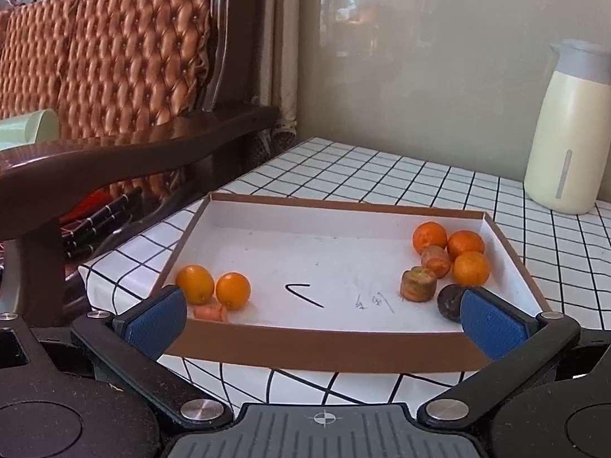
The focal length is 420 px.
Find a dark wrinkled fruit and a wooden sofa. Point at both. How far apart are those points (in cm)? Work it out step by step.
Dark wrinkled fruit: pixel (451, 301), depth: about 36.3 cm
Wooden sofa: pixel (102, 94), depth: about 82.7 cm
Gap in the image plane: about 69.1 cm
Depth gap = 82.7 - 36.3 = 46.4 cm
Straight-line distance = sqrt(gap in the image plane^2 + depth gap^2) = sqrt(69.1^2 + 46.4^2) = 83.2 cm
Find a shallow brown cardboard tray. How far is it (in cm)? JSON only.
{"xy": [326, 353], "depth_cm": 30.3}
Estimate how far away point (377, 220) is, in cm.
49.1
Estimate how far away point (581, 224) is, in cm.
56.9
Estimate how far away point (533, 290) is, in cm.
34.9
